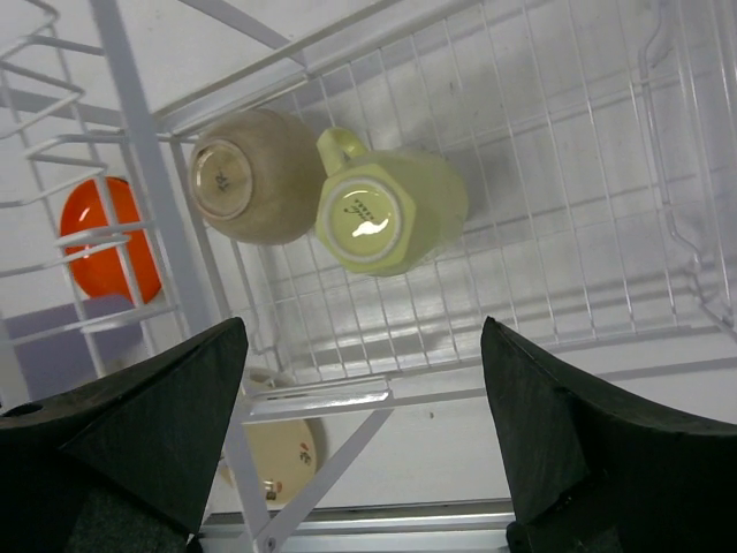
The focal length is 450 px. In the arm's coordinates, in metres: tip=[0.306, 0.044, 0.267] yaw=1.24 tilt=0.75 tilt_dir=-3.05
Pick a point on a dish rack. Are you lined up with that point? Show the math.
Dish rack: pixel (582, 115)
Spot straight below the gripper: (482, 238)
Gap right in the image ≈ 0.070 m
Gap up in the image ≈ 0.097 m
Image right, in the arm's axes = (cos(yaw), sin(yaw)) = (cos(1.24), sin(1.24)) = (0.325, 0.946)
Image up, in the arm's axes = (-sin(yaw), cos(yaw)) = (-0.946, 0.325)
Move = gap right · image right + gap up · image up = 0.070 · (0.325, 0.946) + 0.097 · (-0.946, 0.325) = (-0.069, 0.098) m
Target = tip + move = (0.306, 0.044) + (-0.069, 0.098) = (0.237, 0.142) m
Distance to move = √((-0.069)² + 0.098²) = 0.120 m
Lined up (within 0.02 m)? 0.120 ≥ 0.02, so no
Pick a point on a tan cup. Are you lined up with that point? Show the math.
Tan cup: pixel (257, 173)
Spot straight below the gripper: (482, 238)
Gap right in the image ≈ -0.146 m
Gap up in the image ≈ 0.053 m
Image right, in the arm's axes = (cos(yaw), sin(yaw)) = (cos(1.24), sin(1.24)) = (0.325, 0.946)
Image up, in the arm's axes = (-sin(yaw), cos(yaw)) = (-0.946, 0.325)
Move = gap right · image right + gap up · image up = -0.146 · (0.325, 0.946) + 0.053 · (-0.946, 0.325) = (-0.098, -0.121) m
Target = tip + move = (0.306, 0.044) + (-0.098, -0.121) = (0.208, -0.077) m
Distance to move = √((-0.098)² + (-0.121)²) = 0.156 m
Lined up (within 0.02 m)? 0.156 ≥ 0.02, so no
